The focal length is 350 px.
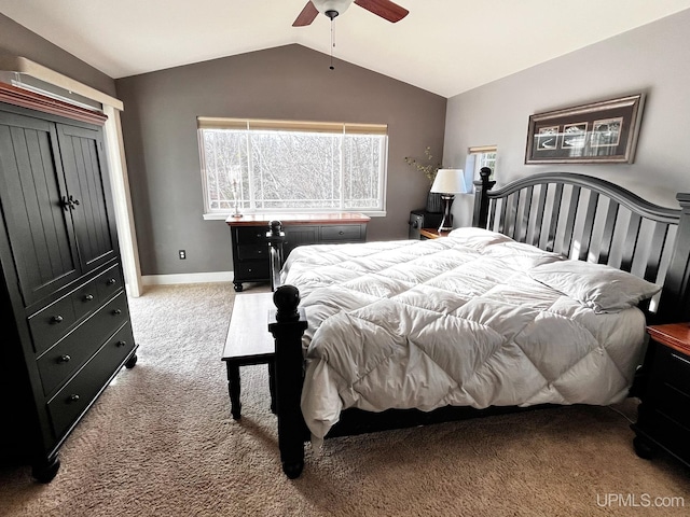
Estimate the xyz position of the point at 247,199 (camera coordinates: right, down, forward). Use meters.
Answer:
(-1.22, -0.74, 4.37)

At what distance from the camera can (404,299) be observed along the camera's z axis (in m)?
1.90

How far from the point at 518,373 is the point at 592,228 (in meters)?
1.44

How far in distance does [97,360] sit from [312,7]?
2524 millimetres

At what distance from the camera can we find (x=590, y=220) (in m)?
2.46

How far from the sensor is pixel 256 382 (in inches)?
93.7

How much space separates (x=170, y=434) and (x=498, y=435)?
5.86 ft

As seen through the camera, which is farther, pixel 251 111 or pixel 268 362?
pixel 251 111

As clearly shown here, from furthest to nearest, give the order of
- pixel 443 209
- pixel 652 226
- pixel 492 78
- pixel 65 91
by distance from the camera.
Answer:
pixel 443 209 → pixel 492 78 → pixel 65 91 → pixel 652 226

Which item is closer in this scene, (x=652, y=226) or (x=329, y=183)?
(x=652, y=226)

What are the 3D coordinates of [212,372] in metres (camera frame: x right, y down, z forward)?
(-0.94, 0.81, 2.48)

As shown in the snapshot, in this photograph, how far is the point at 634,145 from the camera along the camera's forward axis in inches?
88.0

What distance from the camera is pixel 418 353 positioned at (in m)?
1.61

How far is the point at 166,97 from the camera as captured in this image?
3832 millimetres

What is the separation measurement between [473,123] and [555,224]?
1764mm

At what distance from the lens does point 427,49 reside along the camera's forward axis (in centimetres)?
335

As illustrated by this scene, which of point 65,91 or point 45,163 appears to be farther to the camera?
point 65,91

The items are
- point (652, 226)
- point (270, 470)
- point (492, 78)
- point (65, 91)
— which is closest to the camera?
point (270, 470)

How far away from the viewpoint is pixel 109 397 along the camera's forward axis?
86.7 inches

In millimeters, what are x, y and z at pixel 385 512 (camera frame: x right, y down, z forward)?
(171, 1072, 1470)

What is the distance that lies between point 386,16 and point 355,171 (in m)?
2.47

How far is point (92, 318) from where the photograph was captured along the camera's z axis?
2.06m

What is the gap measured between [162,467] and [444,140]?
176 inches
